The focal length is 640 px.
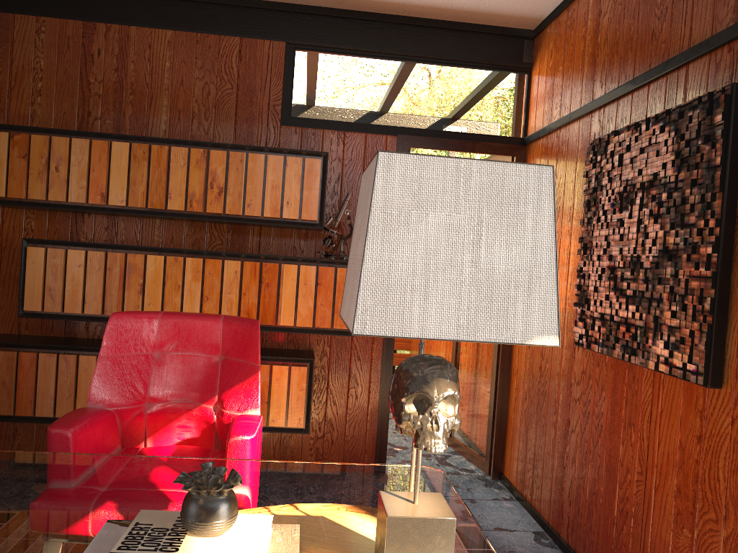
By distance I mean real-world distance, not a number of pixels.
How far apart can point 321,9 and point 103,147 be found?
1.38 meters

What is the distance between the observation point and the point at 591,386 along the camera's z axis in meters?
2.66

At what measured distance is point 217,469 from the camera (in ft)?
3.84

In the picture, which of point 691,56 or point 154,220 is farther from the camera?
point 154,220

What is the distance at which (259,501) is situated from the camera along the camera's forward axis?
4.81 ft

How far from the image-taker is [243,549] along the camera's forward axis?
108 cm

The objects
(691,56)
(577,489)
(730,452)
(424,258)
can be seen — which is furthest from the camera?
(577,489)

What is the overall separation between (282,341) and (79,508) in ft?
7.20

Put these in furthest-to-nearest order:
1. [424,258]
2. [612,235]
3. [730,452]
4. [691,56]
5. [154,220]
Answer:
[154,220]
[612,235]
[691,56]
[730,452]
[424,258]

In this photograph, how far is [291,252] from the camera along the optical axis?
3536 millimetres

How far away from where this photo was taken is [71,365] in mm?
3126

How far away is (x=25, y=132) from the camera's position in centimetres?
310

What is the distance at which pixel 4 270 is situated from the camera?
3.38 metres

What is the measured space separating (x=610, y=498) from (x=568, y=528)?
426 mm

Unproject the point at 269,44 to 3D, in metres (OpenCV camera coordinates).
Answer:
(-0.55, -1.27, 3.49)

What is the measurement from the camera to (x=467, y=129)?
3.64 m

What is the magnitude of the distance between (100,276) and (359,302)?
2.55 m

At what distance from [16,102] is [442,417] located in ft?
10.7

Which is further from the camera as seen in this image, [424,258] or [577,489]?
[577,489]

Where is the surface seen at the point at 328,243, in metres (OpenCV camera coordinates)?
(-0.21, -0.17, 3.34)

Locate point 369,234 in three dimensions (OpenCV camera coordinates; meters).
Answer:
(0.00, -0.06, 0.94)

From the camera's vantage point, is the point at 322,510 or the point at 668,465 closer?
the point at 322,510

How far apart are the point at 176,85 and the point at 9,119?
88cm
